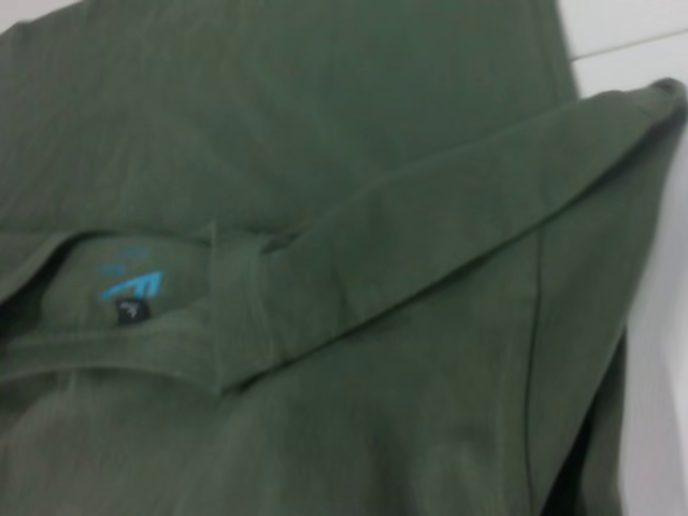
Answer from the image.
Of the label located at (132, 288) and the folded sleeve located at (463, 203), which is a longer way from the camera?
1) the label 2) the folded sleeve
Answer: 1
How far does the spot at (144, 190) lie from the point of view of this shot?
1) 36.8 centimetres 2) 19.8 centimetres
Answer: 1
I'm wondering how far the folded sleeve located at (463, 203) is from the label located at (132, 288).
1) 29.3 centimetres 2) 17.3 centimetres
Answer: 2
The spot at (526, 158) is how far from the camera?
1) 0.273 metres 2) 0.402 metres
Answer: 1
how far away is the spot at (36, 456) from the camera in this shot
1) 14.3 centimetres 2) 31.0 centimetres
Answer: 2
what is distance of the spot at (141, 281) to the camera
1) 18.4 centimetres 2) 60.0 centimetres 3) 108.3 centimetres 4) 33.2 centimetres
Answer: 4
